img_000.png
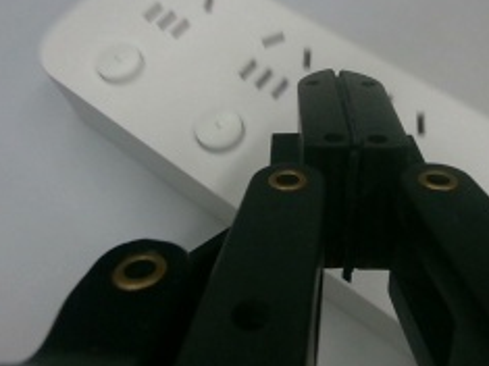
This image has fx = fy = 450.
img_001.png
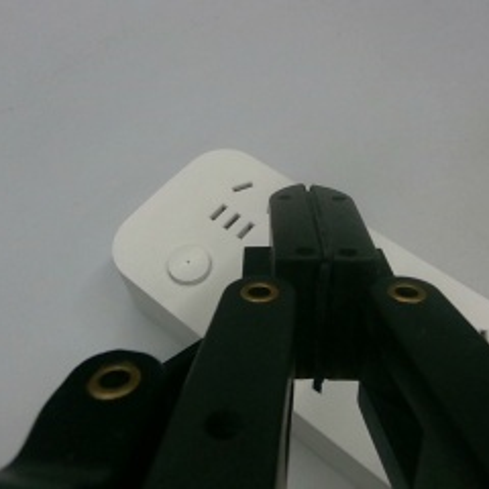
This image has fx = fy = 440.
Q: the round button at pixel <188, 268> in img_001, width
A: 1.4cm
